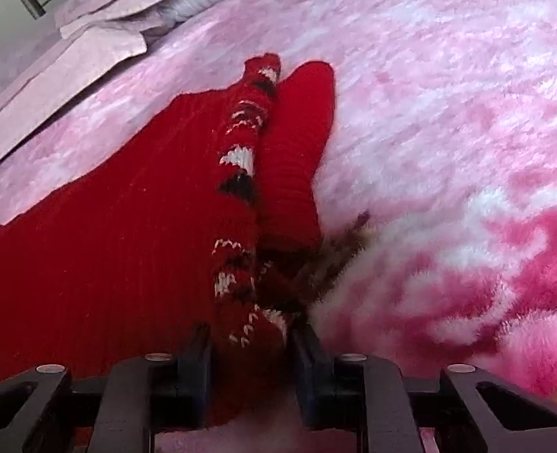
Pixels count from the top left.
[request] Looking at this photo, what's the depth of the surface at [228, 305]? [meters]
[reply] Looks like 0.127m.
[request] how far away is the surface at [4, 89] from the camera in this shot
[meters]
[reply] The depth is 0.701m.
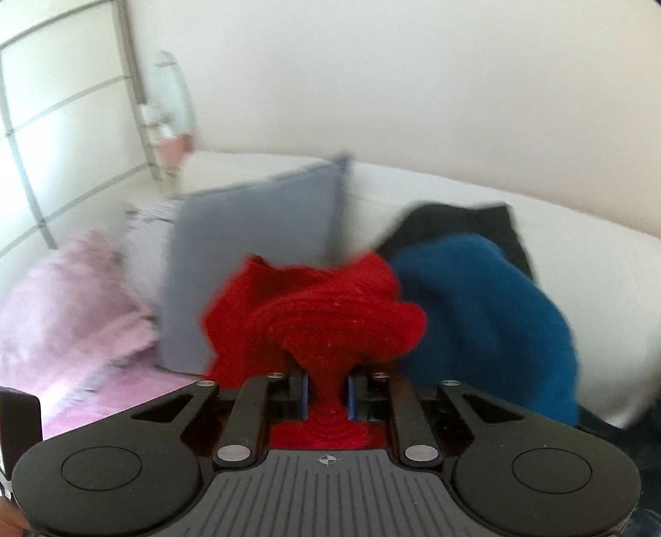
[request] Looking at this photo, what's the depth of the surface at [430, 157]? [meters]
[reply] Looks like 0.601m.
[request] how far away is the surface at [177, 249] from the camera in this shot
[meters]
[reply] The depth is 0.597m.
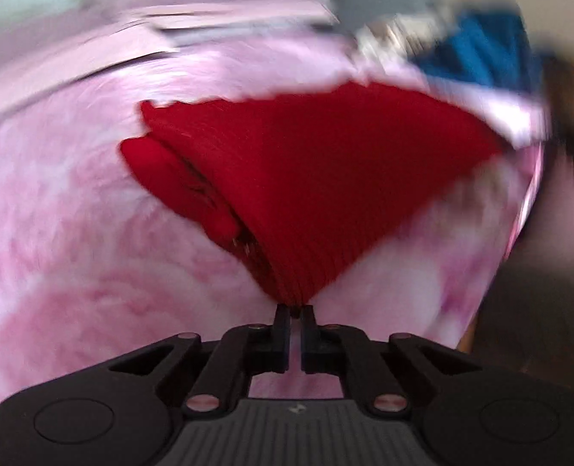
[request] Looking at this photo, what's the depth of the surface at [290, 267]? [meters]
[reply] Looks like 0.161m.
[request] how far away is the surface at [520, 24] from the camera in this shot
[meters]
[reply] The depth is 0.565m.
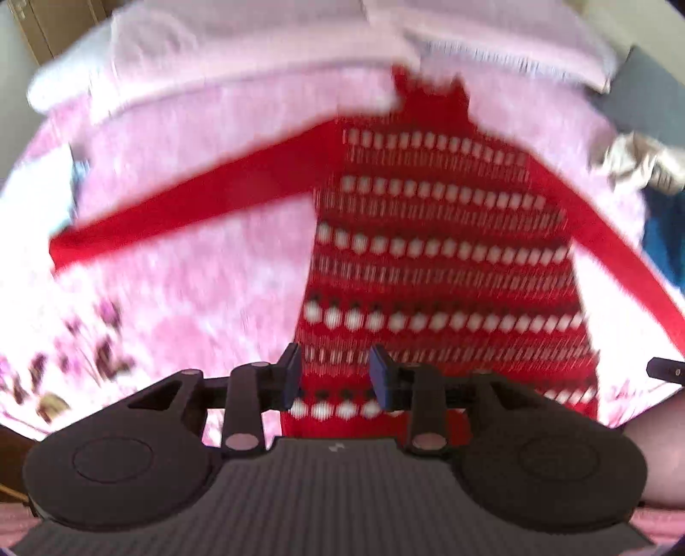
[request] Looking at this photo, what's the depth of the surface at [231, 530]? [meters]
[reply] Looks like 0.036m.
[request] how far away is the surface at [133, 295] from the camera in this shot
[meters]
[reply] The depth is 0.346m.
